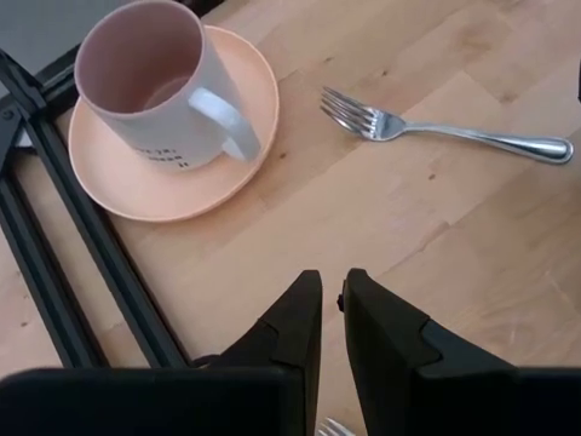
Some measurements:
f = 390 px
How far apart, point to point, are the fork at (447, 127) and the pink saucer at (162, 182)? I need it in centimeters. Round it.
23 centimeters.
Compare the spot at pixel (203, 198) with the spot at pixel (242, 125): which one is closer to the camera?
The spot at pixel (242, 125).
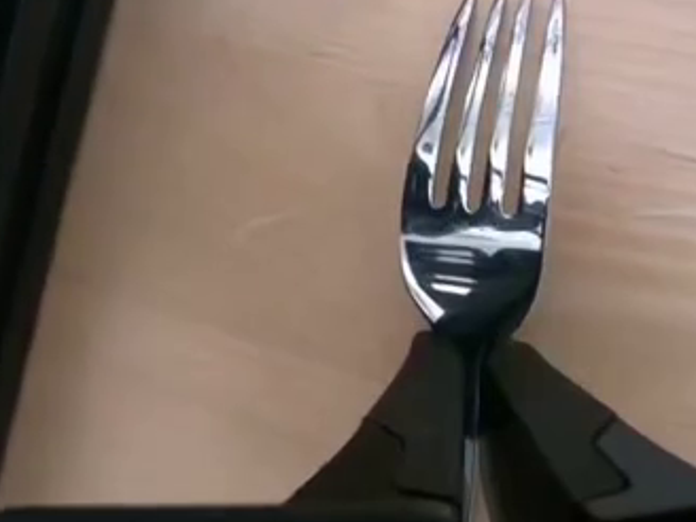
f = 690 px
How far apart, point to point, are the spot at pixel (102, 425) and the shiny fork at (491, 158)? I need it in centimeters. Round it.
8 centimeters.
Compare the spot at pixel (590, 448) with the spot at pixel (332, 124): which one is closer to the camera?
The spot at pixel (590, 448).
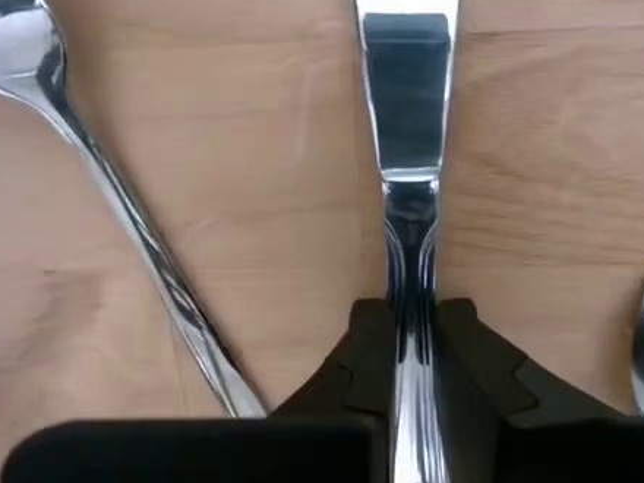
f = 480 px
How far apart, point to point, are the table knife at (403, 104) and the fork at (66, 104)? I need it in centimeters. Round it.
6 centimeters.
